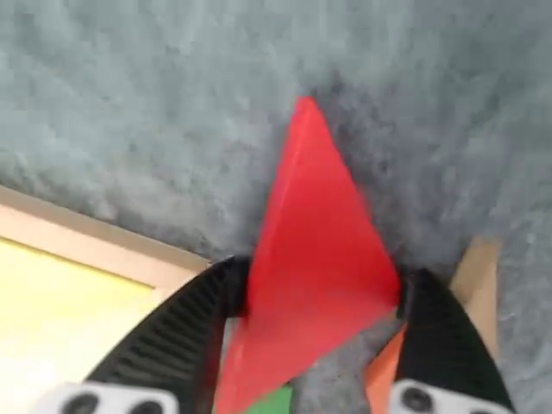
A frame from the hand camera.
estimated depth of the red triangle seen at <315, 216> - 4.1 in
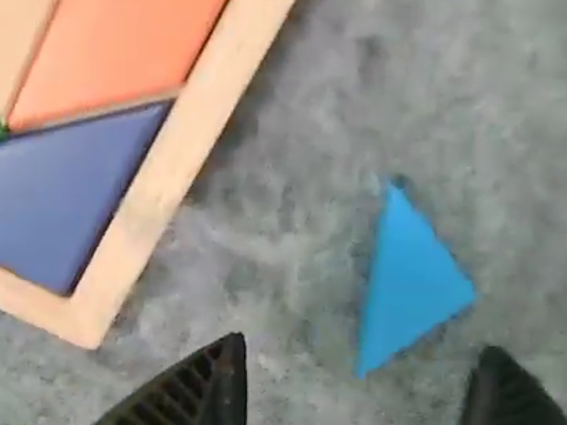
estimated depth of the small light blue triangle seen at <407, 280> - 5.5 in
